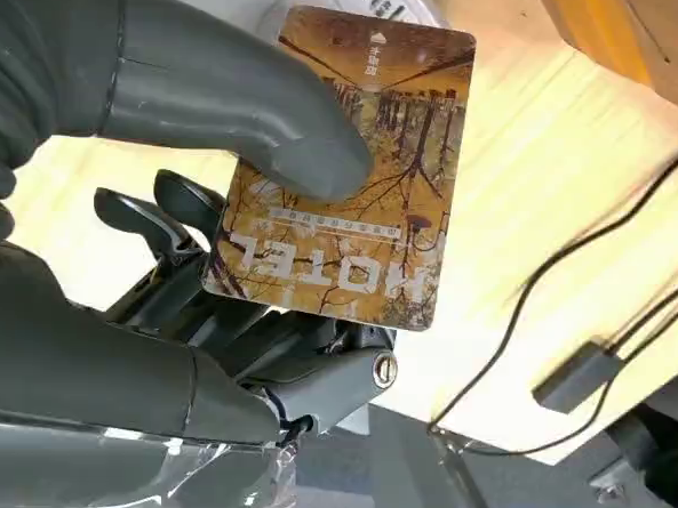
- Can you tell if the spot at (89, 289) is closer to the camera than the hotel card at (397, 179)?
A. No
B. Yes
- A
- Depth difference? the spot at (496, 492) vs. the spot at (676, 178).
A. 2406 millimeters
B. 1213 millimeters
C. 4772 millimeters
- A
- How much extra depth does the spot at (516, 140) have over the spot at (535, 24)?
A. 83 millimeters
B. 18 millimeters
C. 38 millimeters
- C
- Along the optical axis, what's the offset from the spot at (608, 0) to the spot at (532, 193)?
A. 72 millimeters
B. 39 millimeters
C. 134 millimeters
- C
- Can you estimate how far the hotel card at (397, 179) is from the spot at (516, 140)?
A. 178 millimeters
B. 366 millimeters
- A
